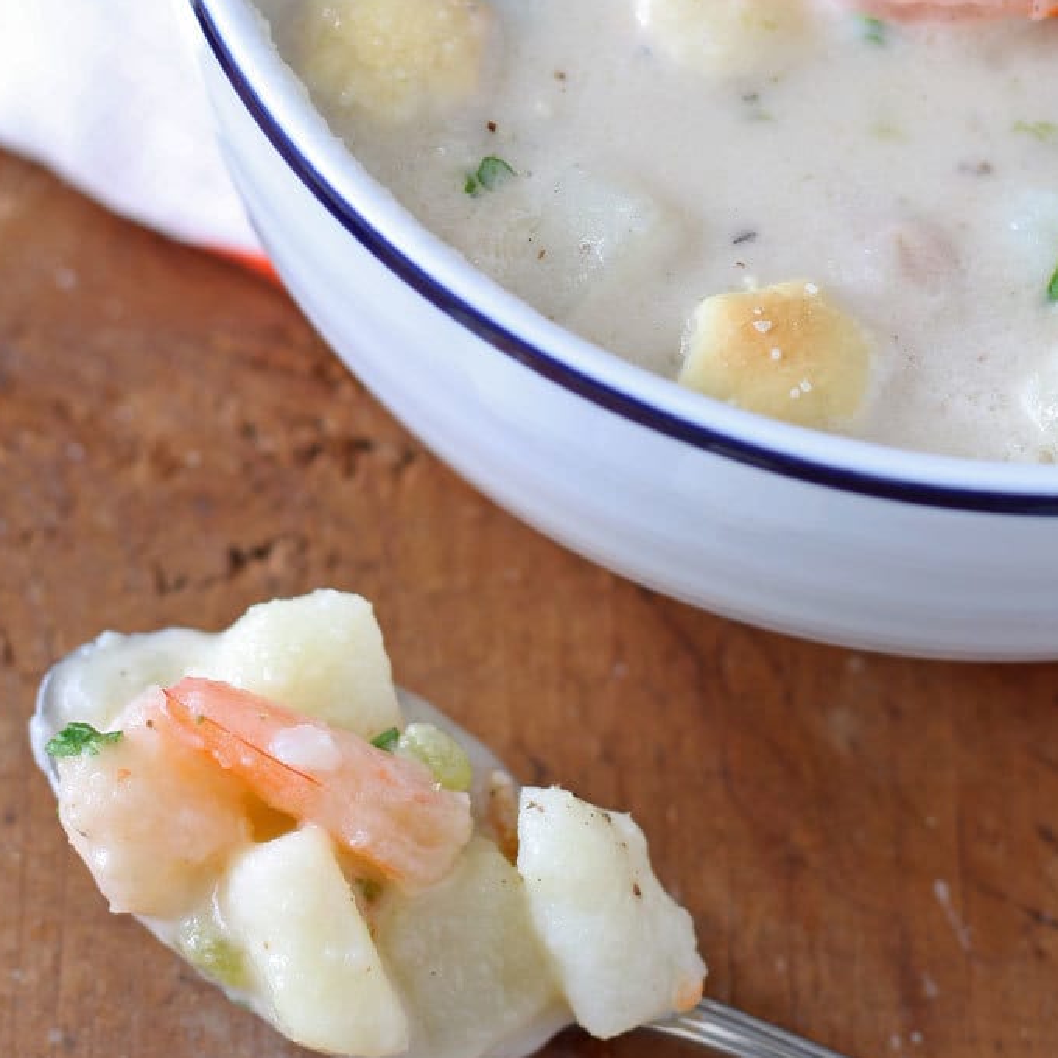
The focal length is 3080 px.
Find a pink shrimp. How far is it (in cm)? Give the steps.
Pixel: (325, 778)
Opposite edges: (164, 691), (459, 850)
Apparent span = sqrt((459 - 164)^2 + (850 - 691)^2) = 335 px
Physical span ≈ 2.9 cm
Depth = focal length * physical span / apparent span = 3080 * 2.9 / 335 = 26.7 cm
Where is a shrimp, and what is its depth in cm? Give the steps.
Pixel: (243, 797)
Opposite edges: (59, 794), (470, 806)
Apparent span = sqrt((470 - 59)^2 + (806 - 794)^2) = 411 px
Physical span ≈ 3.6 cm
Depth = focal length * physical span / apparent span = 3080 * 3.6 / 411 = 27.0 cm
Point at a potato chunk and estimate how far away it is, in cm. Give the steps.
Pixel: (606, 912)
Opposite edges: (537, 788), (658, 1015)
Apparent span = sqrt((658 - 537)^2 + (1015 - 788)^2) = 257 px
Physical span ≈ 2.3 cm
Depth = focal length * physical span / apparent span = 3080 * 2.3 / 257 = 27.6 cm
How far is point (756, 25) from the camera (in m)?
0.290
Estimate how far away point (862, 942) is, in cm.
29.8
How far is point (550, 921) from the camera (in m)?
0.270
